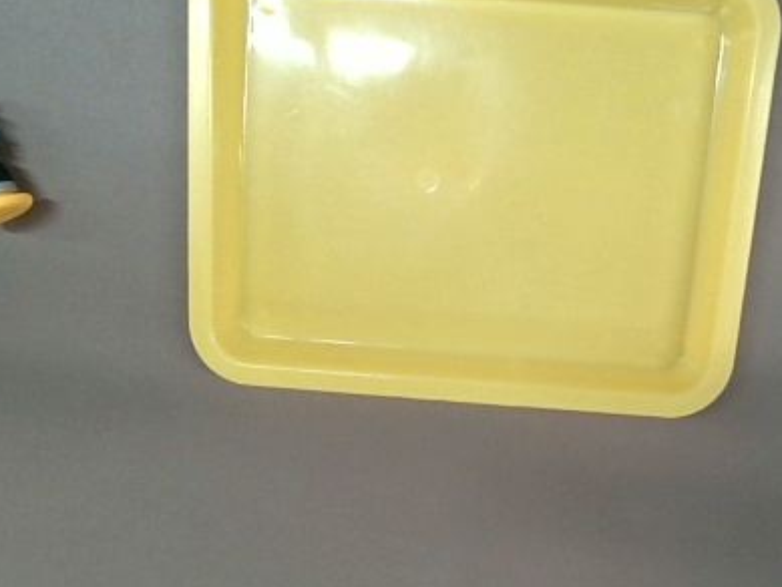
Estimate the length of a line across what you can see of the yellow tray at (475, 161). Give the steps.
Real size ≈ 33.3 cm
Opposite edges: (189, 148), (756, 192)
Apparent size = √((756 - 189)² + (192 - 148)²) = 569 px
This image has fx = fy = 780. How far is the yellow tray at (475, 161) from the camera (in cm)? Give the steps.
Depth = focal length · real size / apparent size = 780 · 33.3 / 569 = 45.6 cm
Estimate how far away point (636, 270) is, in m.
0.489
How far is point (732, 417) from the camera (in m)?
0.505
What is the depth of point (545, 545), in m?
0.526
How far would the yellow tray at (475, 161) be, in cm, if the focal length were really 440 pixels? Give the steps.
Depth = focal length · real size / apparent size = 440 · 33.3 / 569 = 25.8 cm
